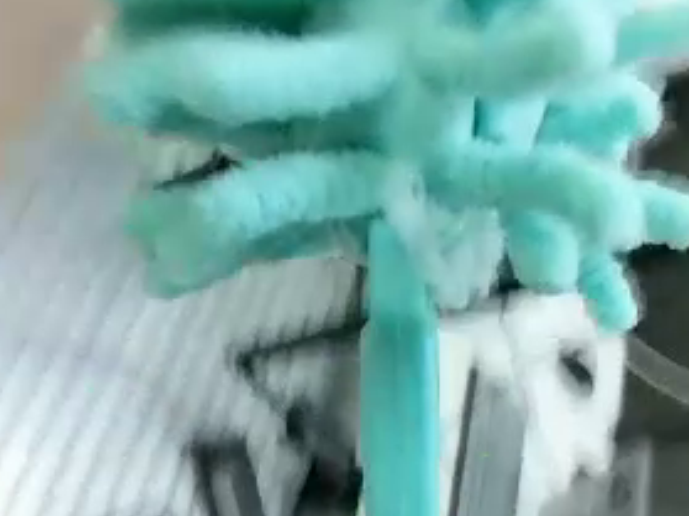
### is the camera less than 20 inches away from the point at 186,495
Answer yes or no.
no

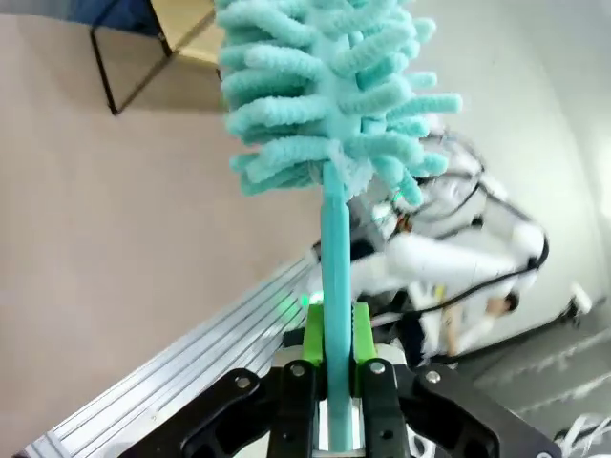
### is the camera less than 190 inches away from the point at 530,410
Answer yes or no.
yes

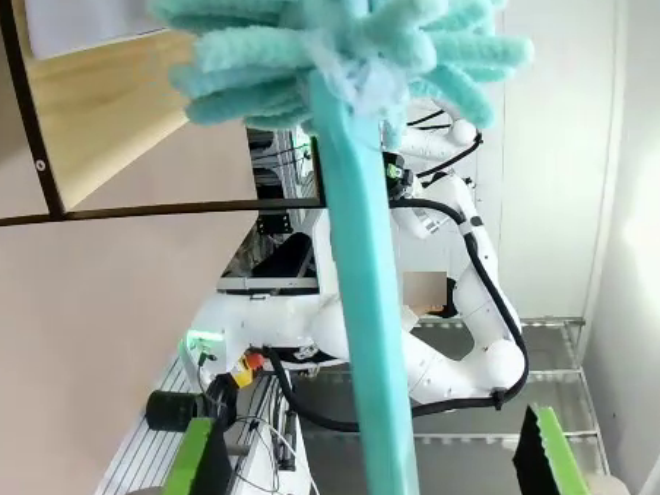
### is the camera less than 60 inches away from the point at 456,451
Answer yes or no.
no

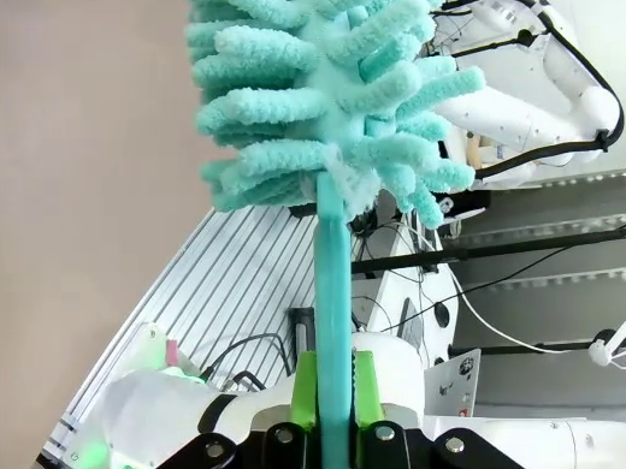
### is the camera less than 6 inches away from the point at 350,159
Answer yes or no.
yes

